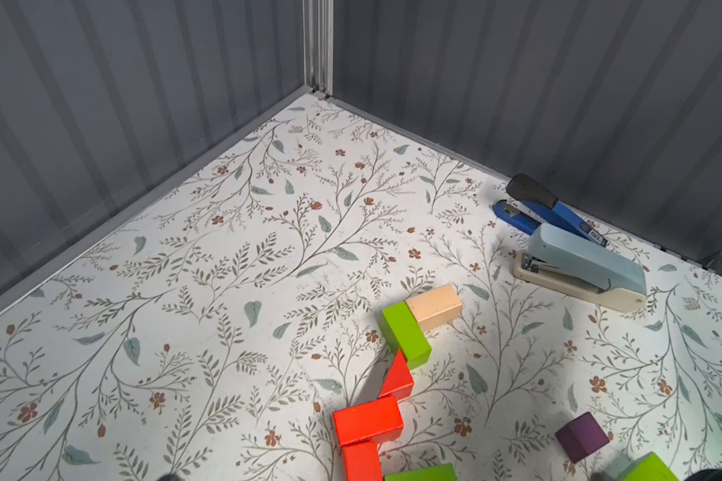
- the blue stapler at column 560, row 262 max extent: 14.2cm.
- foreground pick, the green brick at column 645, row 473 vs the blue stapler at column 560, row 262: The green brick.
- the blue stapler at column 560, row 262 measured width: 6.5cm.
